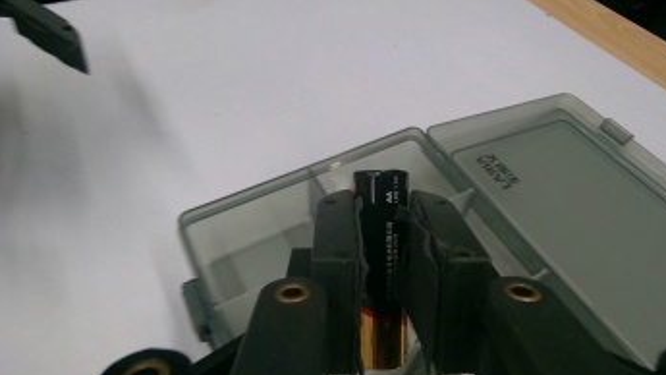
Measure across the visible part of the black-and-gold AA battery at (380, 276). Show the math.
Real size ≈ 4.6 cm
Edges: (380, 171), (380, 368)
Size in pixels = 368 - 171 = 197 px
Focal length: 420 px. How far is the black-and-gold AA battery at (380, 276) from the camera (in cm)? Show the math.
Distance from the camera = focal length × real size / size in pixels = 420 × 4.6 / 197 = 9.8 cm
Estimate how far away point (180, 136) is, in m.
0.27
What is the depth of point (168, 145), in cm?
26.7
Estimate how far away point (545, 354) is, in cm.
5.6
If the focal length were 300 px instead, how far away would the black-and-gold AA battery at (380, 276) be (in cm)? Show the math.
Distance from the camera = focal length × real size / size in pixels = 300 × 4.6 / 197 = 7.0 cm
